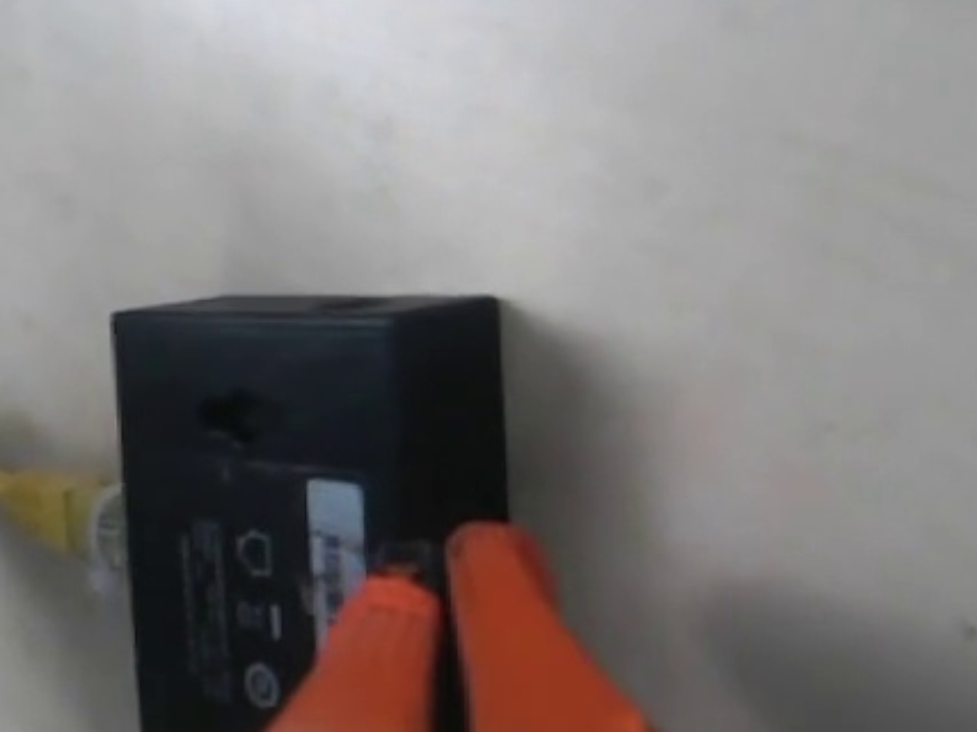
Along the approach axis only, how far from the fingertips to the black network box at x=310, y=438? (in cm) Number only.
0.8
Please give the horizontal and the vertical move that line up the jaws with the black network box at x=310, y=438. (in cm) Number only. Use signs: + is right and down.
[-1.5, -2.1]
